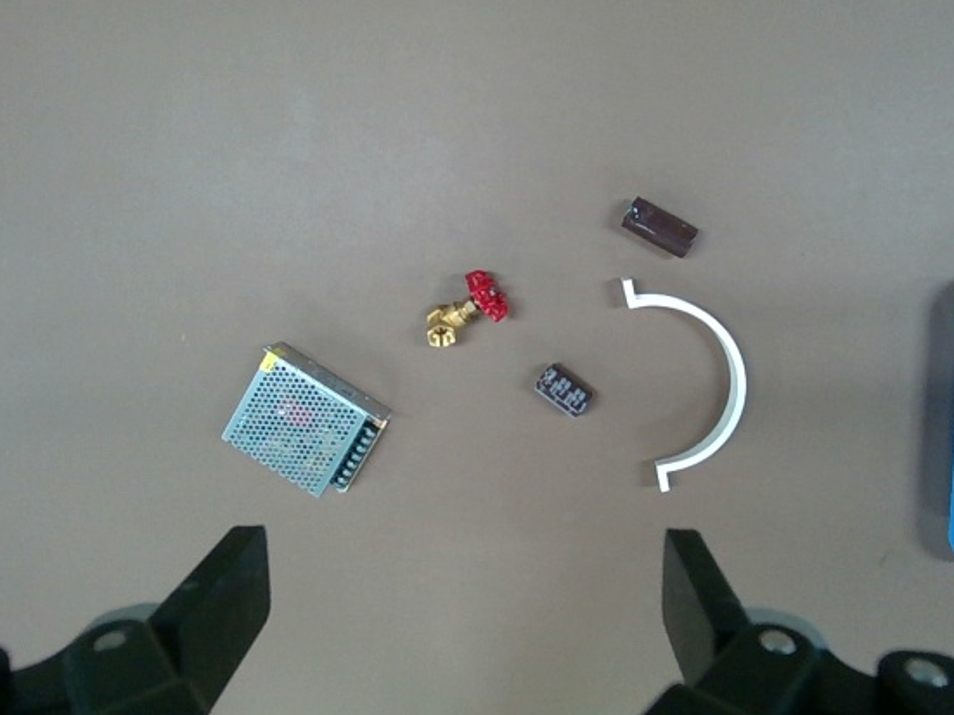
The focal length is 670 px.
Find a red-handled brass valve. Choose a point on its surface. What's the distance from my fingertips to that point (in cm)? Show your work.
Where the fingertips would meet: at (465, 565), depth ≈ 16.4 cm
Red-handled brass valve: at (485, 296), depth ≈ 58.5 cm
Forward = object depth - fingertip depth = 58.5 - 16.4 = 42.1 cm
Right of the fingertips ≈ -0.9 cm
Down from the fingertips ≈ -7.5 cm
Total distance = sqrt(forward^2 + right^2 + down^2) = sqrt(42.1^2 + (-0.9)^2 + (-7.5)^2) = 42.8 cm
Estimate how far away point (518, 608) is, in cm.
66.6
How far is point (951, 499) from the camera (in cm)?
58.7
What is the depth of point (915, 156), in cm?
58.1
